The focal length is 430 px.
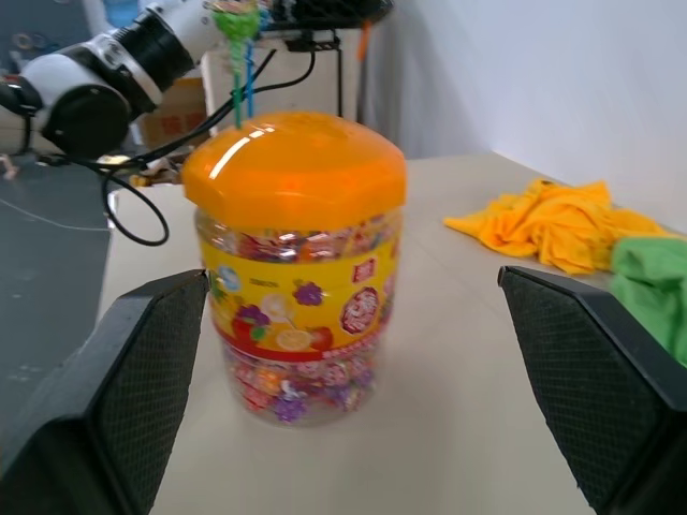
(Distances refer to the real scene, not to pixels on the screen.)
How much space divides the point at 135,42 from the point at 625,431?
38.5 centimetres

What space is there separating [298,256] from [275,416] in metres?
0.15

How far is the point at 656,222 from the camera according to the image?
25.25 inches

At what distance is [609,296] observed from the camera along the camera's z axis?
74 mm

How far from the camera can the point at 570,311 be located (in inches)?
2.92

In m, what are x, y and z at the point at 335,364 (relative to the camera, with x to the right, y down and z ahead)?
(0.001, 0.076, 0.295)

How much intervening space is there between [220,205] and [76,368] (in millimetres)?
185

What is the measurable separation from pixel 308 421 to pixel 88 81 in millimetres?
301

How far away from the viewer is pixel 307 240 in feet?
0.80

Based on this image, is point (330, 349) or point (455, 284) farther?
point (455, 284)

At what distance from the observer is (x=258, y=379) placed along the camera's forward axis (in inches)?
12.00

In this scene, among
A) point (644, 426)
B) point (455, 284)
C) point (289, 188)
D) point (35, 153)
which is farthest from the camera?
point (455, 284)

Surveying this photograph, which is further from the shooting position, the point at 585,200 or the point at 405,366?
the point at 585,200

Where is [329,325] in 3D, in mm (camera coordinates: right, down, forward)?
(-3, 45, 274)

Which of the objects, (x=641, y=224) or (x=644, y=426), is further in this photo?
(x=641, y=224)

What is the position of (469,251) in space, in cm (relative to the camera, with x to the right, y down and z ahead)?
(17.9, -0.6, 55.6)

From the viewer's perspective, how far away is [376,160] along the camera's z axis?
0.827ft

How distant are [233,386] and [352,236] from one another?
0.17 metres

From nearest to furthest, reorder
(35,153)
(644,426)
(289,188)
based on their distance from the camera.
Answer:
(644,426) < (289,188) < (35,153)

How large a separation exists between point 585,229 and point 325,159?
444mm

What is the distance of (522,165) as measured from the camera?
85.8cm

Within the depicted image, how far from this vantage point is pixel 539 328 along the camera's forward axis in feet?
0.28

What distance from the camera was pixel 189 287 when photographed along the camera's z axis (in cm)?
9.0
